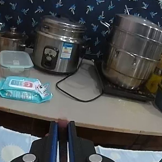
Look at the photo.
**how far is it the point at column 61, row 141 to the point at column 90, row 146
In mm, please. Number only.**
26

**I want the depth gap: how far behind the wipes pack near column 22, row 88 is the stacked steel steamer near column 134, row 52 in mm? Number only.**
138

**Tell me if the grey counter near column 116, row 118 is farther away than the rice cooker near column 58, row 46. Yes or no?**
no

